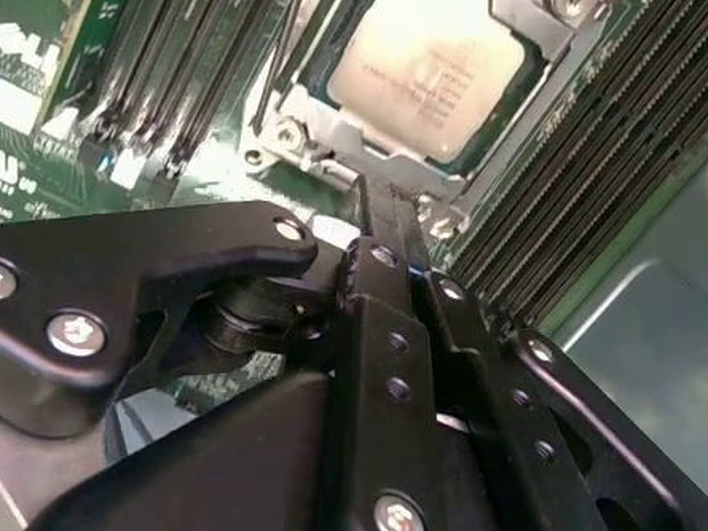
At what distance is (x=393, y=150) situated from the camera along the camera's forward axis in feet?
0.600

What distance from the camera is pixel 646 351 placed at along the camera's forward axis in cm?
18.8

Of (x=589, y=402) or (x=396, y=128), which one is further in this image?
(x=396, y=128)

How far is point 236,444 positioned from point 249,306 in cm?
4.0

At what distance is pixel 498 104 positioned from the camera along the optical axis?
179 mm

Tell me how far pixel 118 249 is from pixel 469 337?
0.061m

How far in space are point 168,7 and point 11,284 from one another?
12.1cm

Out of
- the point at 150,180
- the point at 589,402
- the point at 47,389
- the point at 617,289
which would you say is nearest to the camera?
the point at 47,389

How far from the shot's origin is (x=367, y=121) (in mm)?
178

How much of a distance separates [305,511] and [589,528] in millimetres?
34

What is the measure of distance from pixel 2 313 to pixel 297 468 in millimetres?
36

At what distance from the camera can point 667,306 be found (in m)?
0.188

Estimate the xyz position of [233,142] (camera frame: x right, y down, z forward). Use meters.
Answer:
(-0.036, -0.037, 0.186)

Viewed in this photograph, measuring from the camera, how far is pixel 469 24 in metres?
0.167

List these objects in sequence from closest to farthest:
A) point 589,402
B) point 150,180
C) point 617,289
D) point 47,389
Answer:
point 47,389
point 589,402
point 150,180
point 617,289

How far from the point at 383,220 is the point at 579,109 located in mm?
78

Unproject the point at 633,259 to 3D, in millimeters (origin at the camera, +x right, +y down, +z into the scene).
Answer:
(91, -2, 208)

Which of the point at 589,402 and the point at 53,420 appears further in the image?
the point at 589,402

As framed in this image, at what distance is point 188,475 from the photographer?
6.4 centimetres

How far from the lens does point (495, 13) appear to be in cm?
16.6

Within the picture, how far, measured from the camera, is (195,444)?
0.225 feet

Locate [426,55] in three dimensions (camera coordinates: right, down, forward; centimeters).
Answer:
(2.0, -5.7, 16.9)

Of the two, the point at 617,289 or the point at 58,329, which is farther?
the point at 617,289
